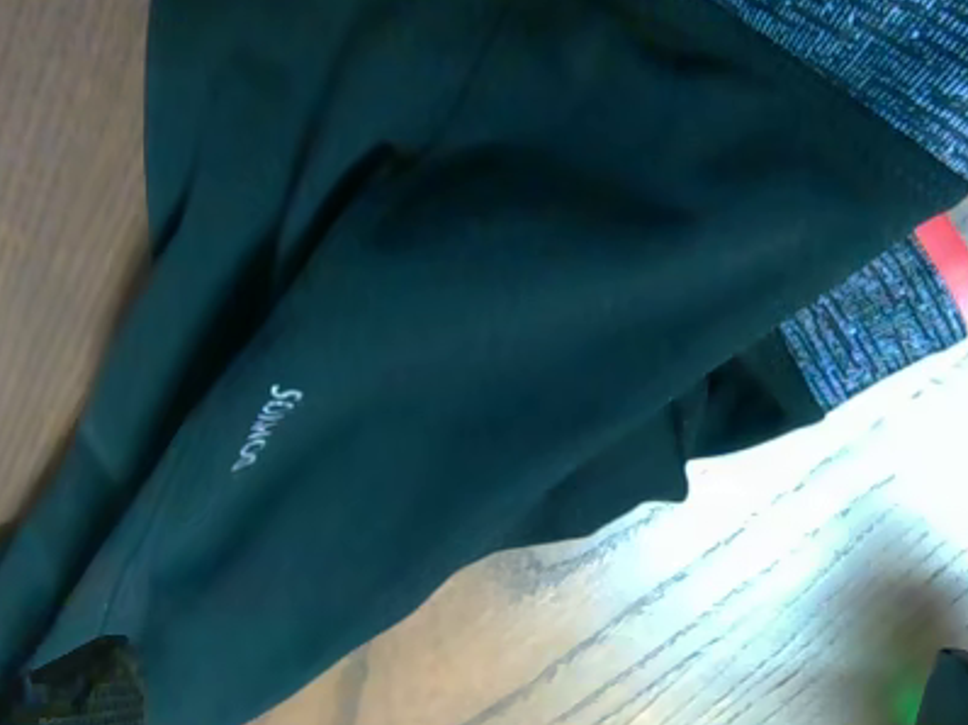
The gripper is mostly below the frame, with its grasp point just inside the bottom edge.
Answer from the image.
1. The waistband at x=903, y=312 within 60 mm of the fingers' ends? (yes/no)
no
